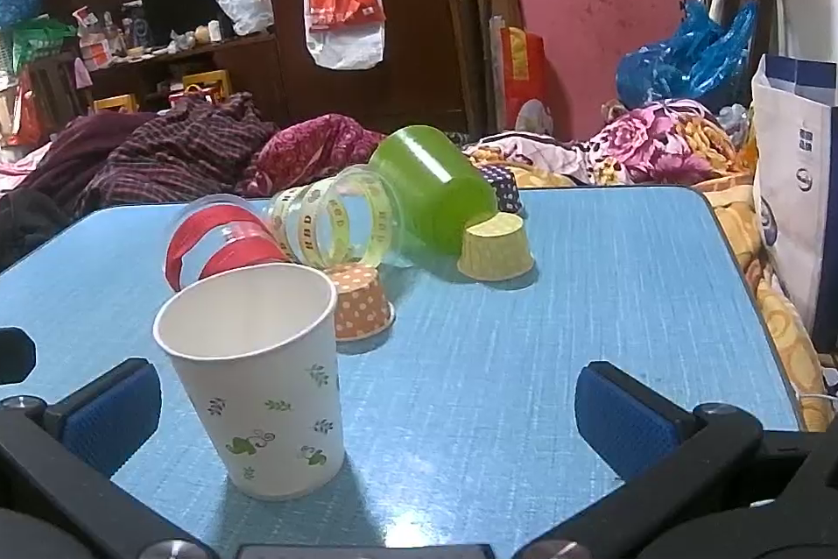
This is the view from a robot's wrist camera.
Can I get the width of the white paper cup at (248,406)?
0.055 metres
